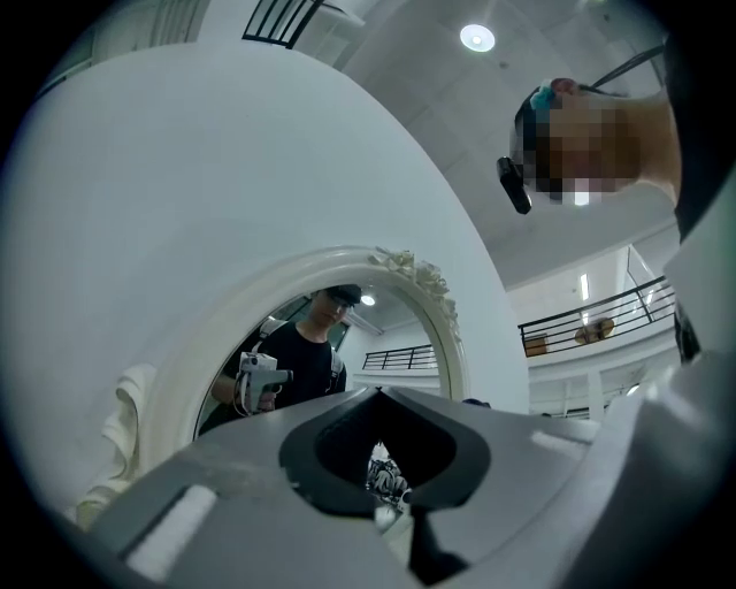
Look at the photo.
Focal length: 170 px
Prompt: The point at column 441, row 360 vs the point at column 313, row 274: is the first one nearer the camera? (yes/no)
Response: No.

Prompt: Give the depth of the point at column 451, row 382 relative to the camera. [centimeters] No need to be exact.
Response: 37

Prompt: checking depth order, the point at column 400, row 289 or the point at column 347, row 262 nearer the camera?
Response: point at column 347, row 262

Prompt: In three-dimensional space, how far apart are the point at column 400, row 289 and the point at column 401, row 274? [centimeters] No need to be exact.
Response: 4

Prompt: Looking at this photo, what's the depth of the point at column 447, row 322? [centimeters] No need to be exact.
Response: 38

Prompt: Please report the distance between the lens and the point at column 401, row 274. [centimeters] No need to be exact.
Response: 33

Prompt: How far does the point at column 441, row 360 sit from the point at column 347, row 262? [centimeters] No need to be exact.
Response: 32

